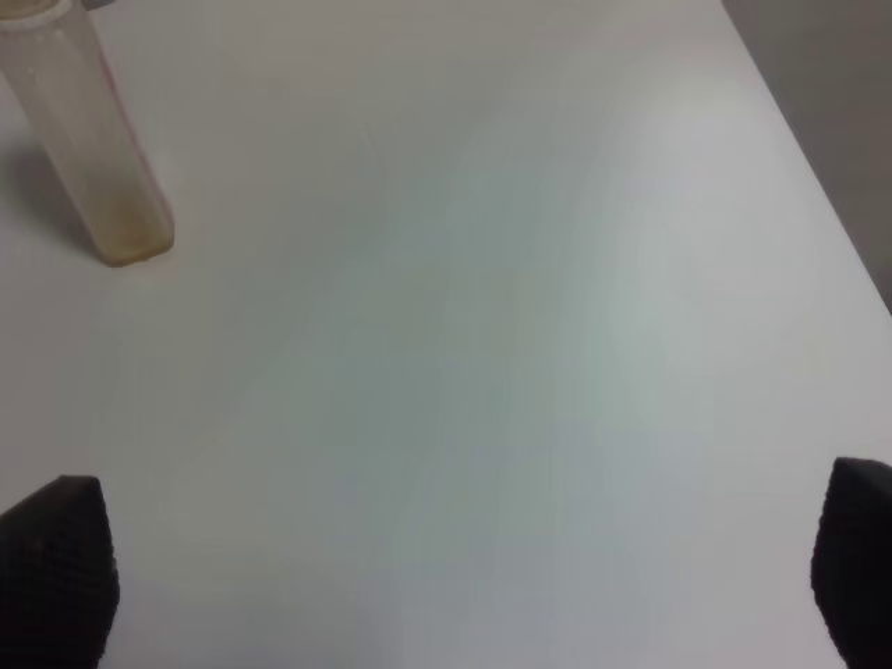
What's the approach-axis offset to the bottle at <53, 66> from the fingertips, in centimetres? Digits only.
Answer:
28.3
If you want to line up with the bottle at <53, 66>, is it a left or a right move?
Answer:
left
